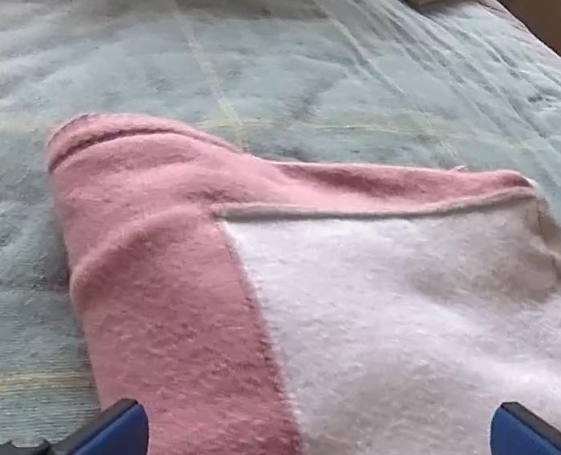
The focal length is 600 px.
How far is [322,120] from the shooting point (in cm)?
38.4

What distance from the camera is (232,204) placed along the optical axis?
23.4 centimetres

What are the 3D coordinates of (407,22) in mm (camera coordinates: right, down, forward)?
(131, -219, 599)

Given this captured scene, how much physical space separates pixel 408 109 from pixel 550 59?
417 mm

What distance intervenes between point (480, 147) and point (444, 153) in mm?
50

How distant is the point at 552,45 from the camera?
1739 mm

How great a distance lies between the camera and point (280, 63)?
16.78 inches

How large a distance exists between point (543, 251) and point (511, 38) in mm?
545

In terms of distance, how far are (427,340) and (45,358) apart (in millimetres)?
144

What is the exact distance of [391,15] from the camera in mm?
594

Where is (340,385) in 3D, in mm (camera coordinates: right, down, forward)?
(19, 51, 187)

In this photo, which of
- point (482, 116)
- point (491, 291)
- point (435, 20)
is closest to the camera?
point (491, 291)

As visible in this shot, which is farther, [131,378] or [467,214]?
[467,214]

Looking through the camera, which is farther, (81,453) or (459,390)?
(459,390)

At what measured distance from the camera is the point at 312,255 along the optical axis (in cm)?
22.9

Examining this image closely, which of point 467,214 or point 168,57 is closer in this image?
point 467,214

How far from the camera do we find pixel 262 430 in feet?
0.553

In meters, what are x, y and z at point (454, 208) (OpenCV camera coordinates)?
(0.085, -0.010, 0.286)

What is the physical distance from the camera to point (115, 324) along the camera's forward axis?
197 millimetres

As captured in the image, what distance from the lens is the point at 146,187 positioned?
0.752 feet

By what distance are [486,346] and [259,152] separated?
168 millimetres

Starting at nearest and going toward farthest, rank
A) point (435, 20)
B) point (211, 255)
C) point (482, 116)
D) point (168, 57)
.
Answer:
1. point (211, 255)
2. point (168, 57)
3. point (482, 116)
4. point (435, 20)

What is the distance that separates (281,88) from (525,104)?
28.8 centimetres
